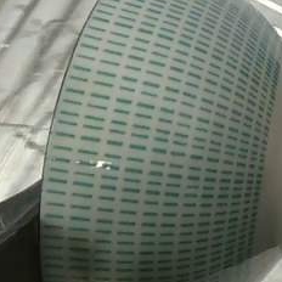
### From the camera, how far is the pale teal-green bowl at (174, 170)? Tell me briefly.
Roughly 0.095 m.

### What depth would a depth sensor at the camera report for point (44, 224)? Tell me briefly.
Estimated at 0.100 m.

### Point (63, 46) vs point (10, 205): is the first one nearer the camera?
No

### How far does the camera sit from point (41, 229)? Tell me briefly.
Maybe 0.100 m.

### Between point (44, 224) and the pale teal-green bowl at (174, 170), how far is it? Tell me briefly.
Estimated: 0.028 m.

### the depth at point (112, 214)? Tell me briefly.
0.095 m, roughly.

